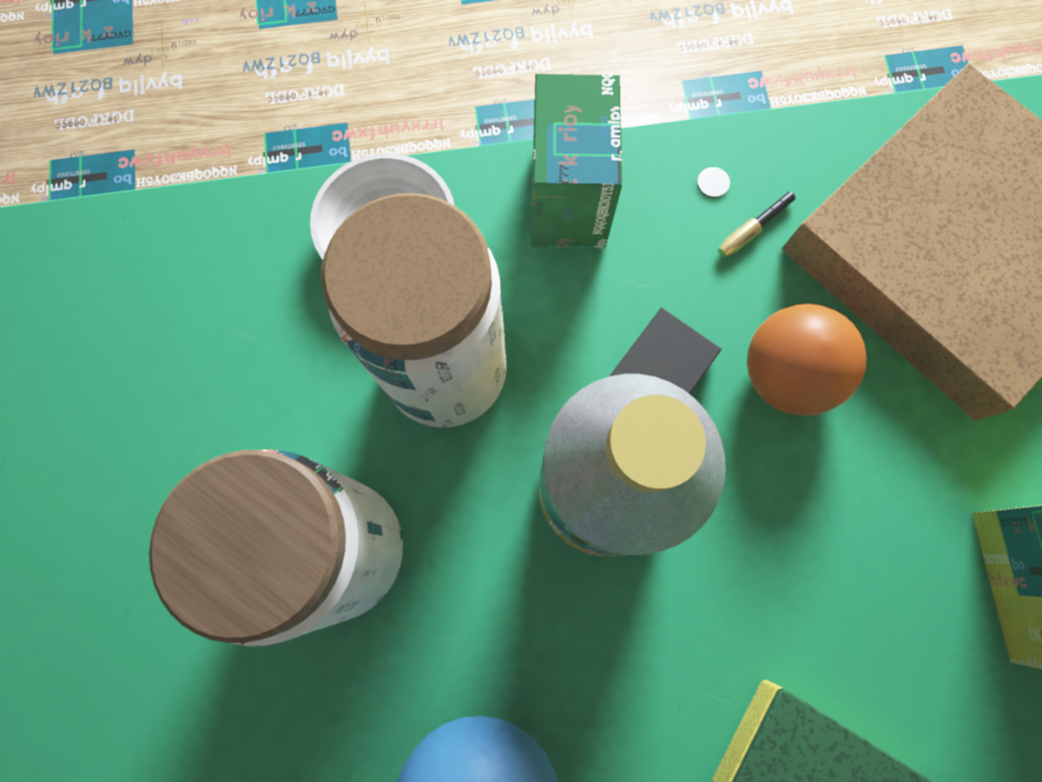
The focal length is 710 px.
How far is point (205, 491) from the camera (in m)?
0.25
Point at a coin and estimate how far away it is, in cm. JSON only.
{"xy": [713, 182], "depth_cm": 41.5}
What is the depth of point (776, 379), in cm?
34.5
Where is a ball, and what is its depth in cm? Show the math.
Position in the image: (806, 360)
Edge pixels: (806, 304), (806, 414)
Span in pixels = 414 - 304 = 110 px
Real span ≈ 5.4 cm
Distance from the camera = focal length * real span / span in pixels = 710 * 5.4 / 110 = 34.9 cm
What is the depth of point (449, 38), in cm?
125.1
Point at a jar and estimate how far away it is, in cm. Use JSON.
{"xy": [419, 306], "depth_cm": 25.2}
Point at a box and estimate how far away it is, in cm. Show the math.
Position in the image: (576, 159)
Edge pixels: (576, 246), (579, 74)
Span in pixels = sqrt((579 - 576)^2 + (246 - 74)^2) = 172 px
Real span ≈ 8.9 cm
Distance from the camera = focal length * real span / span in pixels = 710 * 8.9 / 172 = 36.7 cm
